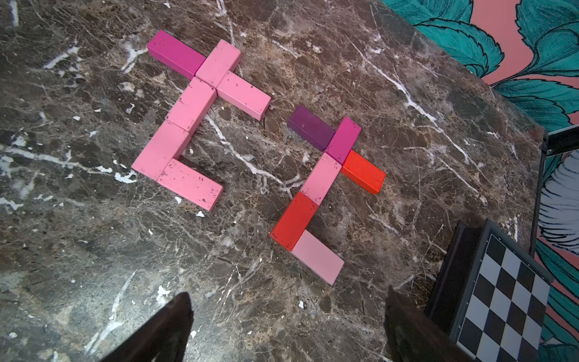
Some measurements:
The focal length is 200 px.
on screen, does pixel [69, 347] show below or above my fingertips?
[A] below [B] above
[A] below
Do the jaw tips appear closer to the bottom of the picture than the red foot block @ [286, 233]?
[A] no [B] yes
[B] yes
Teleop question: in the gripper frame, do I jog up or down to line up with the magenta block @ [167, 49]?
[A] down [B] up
[B] up
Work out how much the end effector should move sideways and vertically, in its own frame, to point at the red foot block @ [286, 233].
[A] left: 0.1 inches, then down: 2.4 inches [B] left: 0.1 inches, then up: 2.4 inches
[A] left: 0.1 inches, then down: 2.4 inches
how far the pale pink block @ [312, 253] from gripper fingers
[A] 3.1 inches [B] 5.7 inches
[B] 5.7 inches
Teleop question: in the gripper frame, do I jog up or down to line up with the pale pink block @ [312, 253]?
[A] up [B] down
[B] down
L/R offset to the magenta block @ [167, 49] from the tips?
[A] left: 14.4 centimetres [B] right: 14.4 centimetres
[A] left: 14.4 centimetres
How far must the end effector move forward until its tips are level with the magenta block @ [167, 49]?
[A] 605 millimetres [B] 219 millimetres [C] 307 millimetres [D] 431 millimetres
[B] 219 millimetres
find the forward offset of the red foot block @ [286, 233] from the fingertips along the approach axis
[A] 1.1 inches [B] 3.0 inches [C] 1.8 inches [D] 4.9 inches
[D] 4.9 inches
